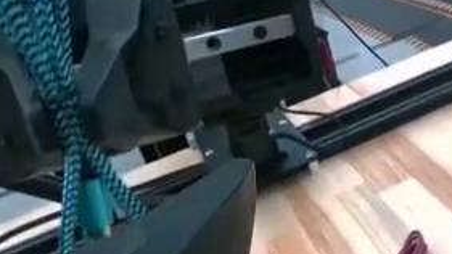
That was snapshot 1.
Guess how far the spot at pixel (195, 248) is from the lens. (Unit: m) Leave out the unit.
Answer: 0.077
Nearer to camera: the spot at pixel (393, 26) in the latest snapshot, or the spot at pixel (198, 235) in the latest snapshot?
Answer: spot at pixel (198, 235) in the latest snapshot
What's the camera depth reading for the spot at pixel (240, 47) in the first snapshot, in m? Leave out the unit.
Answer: 0.221
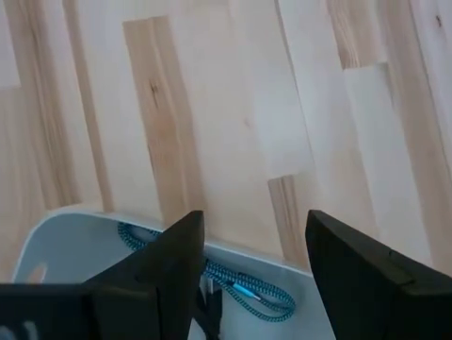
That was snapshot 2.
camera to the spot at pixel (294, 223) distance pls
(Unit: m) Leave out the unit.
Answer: 0.259
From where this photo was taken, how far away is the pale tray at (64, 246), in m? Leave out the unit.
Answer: 0.237
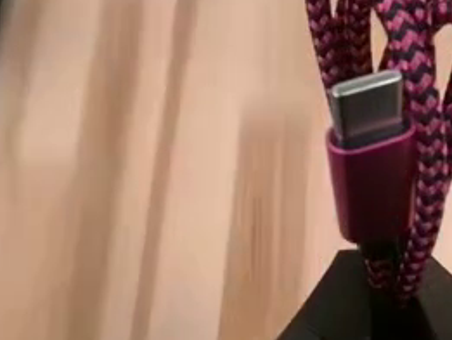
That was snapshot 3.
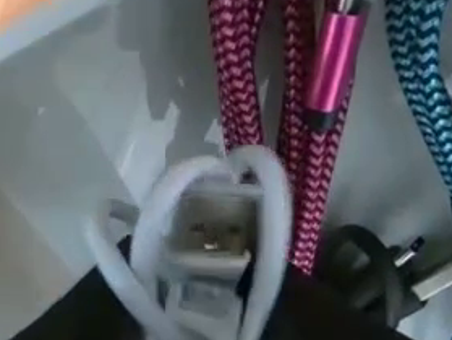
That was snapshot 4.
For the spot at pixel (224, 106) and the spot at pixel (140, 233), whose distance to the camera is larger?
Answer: spot at pixel (224, 106)
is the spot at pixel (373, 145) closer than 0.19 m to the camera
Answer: Yes
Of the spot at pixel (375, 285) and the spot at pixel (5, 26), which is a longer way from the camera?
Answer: spot at pixel (375, 285)
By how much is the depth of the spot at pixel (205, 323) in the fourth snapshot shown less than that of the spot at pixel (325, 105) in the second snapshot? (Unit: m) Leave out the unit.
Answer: 0.176
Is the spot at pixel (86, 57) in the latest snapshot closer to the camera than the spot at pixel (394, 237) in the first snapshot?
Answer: Yes
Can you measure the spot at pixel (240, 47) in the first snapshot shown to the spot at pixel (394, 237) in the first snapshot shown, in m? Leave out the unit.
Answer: 0.347
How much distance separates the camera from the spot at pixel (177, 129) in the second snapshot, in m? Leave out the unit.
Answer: 0.251
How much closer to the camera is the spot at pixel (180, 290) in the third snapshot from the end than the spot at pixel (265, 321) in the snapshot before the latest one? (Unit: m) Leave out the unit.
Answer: 0.214
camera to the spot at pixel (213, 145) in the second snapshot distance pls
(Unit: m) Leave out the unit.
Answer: 0.253
